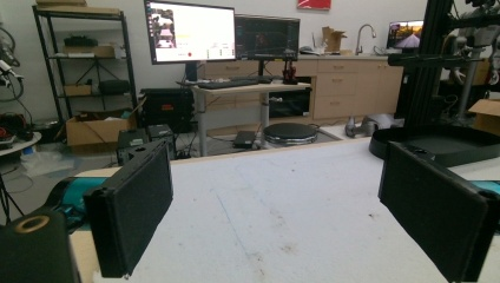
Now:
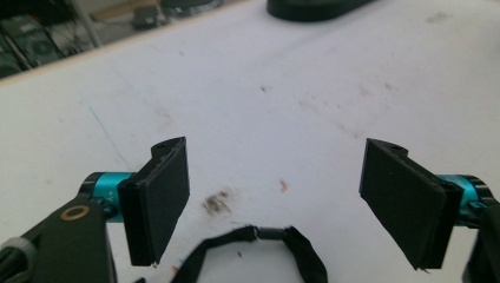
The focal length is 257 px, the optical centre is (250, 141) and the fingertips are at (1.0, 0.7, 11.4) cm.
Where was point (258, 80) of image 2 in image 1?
[366, 207]
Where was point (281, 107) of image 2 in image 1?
[391, 237]
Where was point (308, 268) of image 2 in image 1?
out of view
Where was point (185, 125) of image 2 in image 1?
[297, 229]
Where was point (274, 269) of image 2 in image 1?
out of view
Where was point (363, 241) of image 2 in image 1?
out of view
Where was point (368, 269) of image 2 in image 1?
out of view
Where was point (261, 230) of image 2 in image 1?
out of view
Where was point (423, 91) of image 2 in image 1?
out of view
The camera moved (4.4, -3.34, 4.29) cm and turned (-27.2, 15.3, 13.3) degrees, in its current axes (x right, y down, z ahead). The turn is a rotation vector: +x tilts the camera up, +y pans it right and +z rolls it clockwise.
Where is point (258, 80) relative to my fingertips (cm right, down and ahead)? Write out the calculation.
Match in image 1: (366, 207)
Lens distortion: small
With the camera's turn undone = (366, 207) rotated by (27.2, -15.3, -13.3) degrees = (288, 64)
Parallax in x = 288 - 258 = 30 px
Pixels from centre = 288 - 250 = 38 px
Depth = (focal length × move right - pixels from centre × move ahead) / parallax = (257 × 4.4 - 38 × 4.29) / 30 = (1130.8 - 163.02) / 30 = 967.78 / 30 = 32.3 cm
Right of the camera = (x - centre x) × depth / focal length = (258 - 250) × 32.3 / 257 = 1.0 cm
Down from the camera = (y - centre y) × depth / focal length = (80 - 141) × 32.3 / 257 = -7.7 cm
From the fingertips = (right, down, depth) - fingertips = (1.0, -7.7, 32.3) - (1.0, 0.7, 11.4) = (0.0, -8.4, 20.9) cm
If I closed now, would that point be between the fingertips? no
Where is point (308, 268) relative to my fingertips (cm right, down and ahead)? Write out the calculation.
Match in image 1: out of view, so can't triangulate
Depth ≈ 16.4 cm
Right of the camera = (x - centre x) × depth / focal length = (308 - 250) × 16.4 / 257 = 3.7 cm
Down from the camera = (y - centre y) × depth / focal length = (268 - 141) × 16.4 / 257 = 8.1 cm
From the fingertips = (right, down, depth) - fingertips = (3.7, 8.1, 16.4) - (1.0, 0.7, 11.4) = (2.7, 7.4, 5.0) cm
If I closed now, would that point be between the fingertips? no
